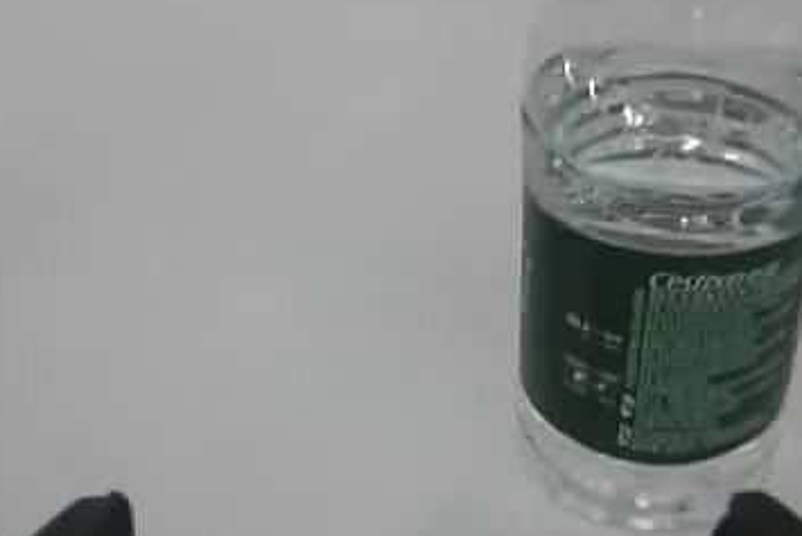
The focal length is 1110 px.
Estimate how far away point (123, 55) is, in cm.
43.2
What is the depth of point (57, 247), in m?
0.338
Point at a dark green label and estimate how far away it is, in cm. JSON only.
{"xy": [656, 353], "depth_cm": 20.9}
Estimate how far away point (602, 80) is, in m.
0.191
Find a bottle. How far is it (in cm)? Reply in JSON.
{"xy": [717, 211], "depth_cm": 19.2}
